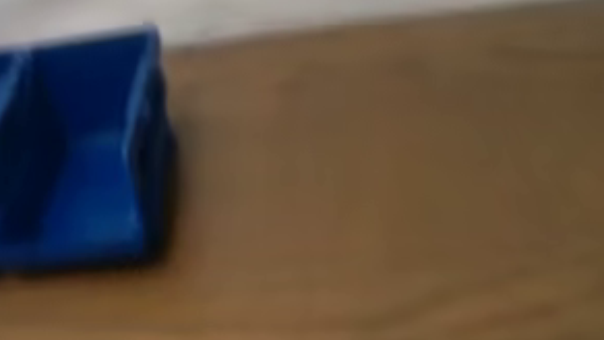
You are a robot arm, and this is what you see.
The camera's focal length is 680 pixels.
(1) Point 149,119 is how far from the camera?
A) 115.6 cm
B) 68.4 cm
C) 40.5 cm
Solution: C) 40.5 cm
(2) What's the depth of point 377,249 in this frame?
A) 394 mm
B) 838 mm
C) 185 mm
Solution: A) 394 mm
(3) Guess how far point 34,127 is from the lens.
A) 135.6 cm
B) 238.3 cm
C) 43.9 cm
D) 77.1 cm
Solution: C) 43.9 cm
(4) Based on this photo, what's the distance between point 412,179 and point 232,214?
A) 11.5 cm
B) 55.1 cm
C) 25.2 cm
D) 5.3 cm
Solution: A) 11.5 cm
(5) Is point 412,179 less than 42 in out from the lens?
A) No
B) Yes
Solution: B) Yes
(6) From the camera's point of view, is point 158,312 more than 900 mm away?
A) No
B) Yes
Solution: A) No
